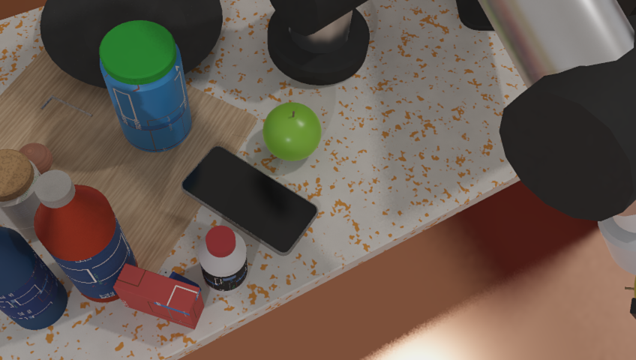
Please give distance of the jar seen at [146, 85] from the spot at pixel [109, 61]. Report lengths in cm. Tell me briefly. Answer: Roughly 4.5 centimetres in a straight line.
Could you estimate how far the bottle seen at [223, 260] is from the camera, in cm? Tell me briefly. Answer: Roughly 65.1 centimetres.
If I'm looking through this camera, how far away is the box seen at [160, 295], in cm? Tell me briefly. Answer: That's 64.9 centimetres.
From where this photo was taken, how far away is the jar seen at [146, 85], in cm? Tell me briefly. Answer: The jar seen at [146, 85] sits about 68.4 centimetres away.
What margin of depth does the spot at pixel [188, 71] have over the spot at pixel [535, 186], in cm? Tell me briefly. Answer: It's 35.0 centimetres deeper.
